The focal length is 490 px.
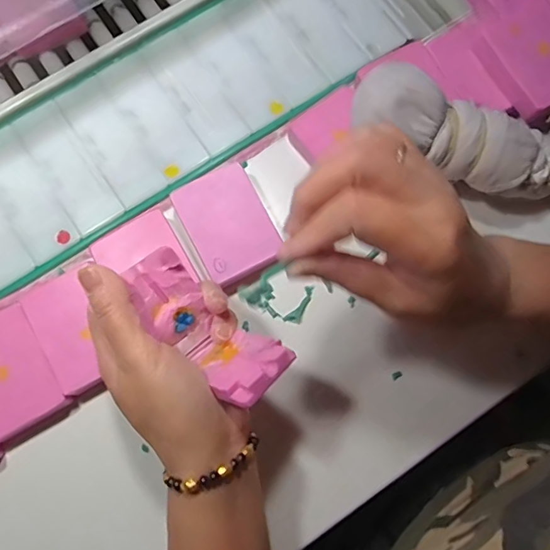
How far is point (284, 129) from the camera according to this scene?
38.5 centimetres

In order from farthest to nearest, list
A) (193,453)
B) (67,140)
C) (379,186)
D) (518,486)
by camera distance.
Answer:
1. (67,140)
2. (518,486)
3. (193,453)
4. (379,186)

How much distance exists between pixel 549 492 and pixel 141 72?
1.315ft

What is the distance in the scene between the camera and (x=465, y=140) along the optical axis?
31.9 cm

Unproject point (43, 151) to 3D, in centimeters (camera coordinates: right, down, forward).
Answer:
(-17.8, -9.5, 37.7)

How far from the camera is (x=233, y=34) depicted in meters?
0.398

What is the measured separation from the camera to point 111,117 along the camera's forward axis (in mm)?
383

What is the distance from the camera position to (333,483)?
1.107 ft

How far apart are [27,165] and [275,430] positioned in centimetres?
27.5

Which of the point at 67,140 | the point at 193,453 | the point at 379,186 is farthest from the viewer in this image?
the point at 67,140

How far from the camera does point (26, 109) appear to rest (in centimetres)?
38.9

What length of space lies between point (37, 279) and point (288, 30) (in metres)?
0.279

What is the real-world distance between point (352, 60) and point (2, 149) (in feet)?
0.934

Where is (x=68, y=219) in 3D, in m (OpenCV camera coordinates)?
(-0.154, -0.041, 0.365)

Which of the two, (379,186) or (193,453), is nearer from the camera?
(379,186)

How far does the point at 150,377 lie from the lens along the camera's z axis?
0.252 meters

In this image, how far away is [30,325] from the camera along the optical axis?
1.110 feet

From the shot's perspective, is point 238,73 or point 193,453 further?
point 238,73

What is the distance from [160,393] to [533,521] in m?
0.210

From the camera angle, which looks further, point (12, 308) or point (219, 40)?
point (219, 40)

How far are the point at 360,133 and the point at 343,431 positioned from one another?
0.704 ft

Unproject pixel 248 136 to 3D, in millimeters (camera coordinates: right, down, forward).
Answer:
(-21, -108, 382)

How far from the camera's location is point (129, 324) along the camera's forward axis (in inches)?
10.28
